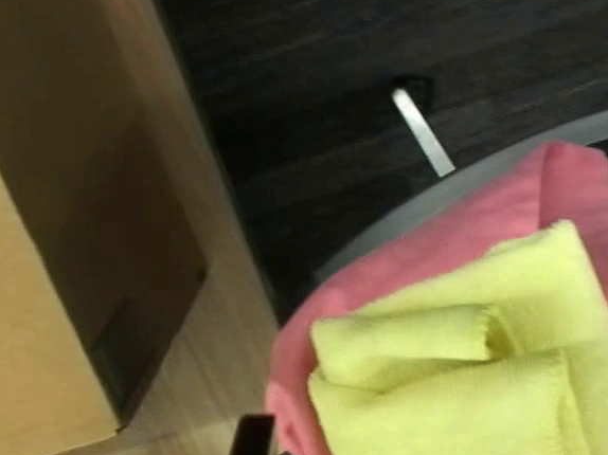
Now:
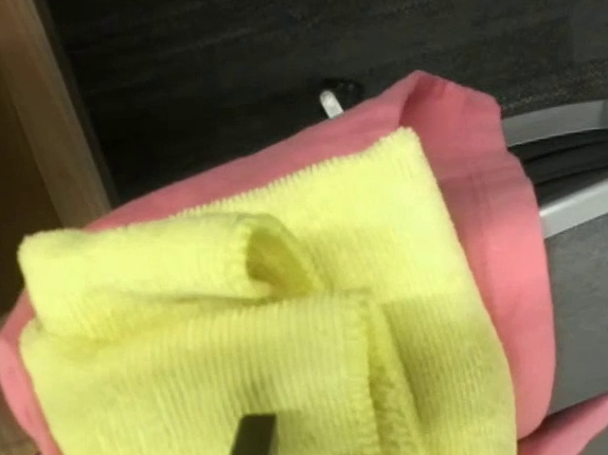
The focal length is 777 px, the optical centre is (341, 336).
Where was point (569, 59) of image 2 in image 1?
out of view
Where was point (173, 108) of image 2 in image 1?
[252, 112]
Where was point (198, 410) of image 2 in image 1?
[442, 434]
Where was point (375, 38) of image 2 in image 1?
[441, 33]
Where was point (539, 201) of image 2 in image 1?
out of view
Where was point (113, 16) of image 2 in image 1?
[194, 29]
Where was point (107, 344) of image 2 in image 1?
[376, 391]
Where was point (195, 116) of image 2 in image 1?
[273, 119]
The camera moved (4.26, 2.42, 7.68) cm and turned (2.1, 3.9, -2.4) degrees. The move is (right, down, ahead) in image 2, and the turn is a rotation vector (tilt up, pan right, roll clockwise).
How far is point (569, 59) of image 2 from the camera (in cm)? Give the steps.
Match in image 1: out of view, so can't triangulate
Depth by eye ≈ 121.9 cm
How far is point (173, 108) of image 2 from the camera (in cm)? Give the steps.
Match in image 1: (252, 112)
Lens distortion: small
Without the rotation = (252, 112) rotated by (-2.1, -3.9, 2.4) degrees = (208, 136)
Disparity in x = 208 − 173 = 35 px
Pixels from centre = 208 − 341 = -133 px
Depth = (focal length × move right − pixels from centre × move ahead) / disparity = (777 × 4.26 − (-133) × 7.68) / 35 = (3310.02 − (-1021.44)) / 35 = 4331.46 / 35 = 123.8 cm
